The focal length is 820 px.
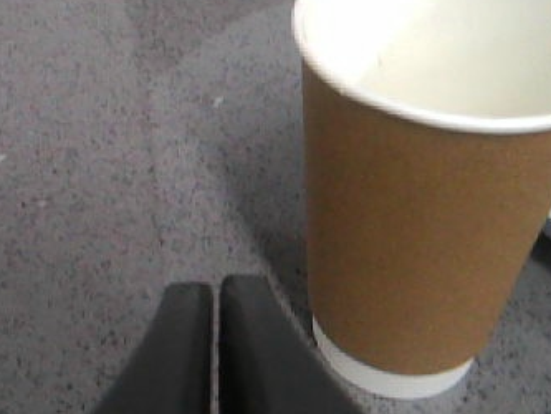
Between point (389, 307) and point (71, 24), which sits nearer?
point (389, 307)

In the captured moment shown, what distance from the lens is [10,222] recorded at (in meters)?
0.327

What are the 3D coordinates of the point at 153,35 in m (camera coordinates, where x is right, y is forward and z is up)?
(-0.063, 0.409, 0.088)

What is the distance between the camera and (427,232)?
0.218 m

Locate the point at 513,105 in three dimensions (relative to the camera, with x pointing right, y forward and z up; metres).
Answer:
(0.071, 0.249, 0.031)

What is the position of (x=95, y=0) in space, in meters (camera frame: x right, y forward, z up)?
(-0.098, 0.431, 0.112)

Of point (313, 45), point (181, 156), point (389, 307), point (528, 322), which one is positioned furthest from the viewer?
point (181, 156)

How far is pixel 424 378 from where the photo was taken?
0.269m

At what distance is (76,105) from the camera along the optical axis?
37.5 centimetres

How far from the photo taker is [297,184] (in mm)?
343

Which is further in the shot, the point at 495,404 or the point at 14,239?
the point at 14,239

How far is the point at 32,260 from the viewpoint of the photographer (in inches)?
12.29

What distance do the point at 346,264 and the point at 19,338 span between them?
4.72 inches

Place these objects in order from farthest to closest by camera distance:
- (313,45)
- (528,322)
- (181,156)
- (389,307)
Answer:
(181,156) > (528,322) > (389,307) > (313,45)

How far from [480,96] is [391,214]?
64 millimetres

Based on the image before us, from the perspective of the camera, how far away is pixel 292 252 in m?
0.319

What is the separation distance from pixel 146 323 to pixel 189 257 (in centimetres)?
3.4

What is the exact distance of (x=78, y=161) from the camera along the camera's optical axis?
1.155 ft

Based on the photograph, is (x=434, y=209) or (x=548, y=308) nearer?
(x=434, y=209)

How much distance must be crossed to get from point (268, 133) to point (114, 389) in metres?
0.282

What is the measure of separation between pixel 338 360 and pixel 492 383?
0.049m

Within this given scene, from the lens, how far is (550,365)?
0.928ft

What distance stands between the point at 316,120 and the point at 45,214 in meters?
0.155
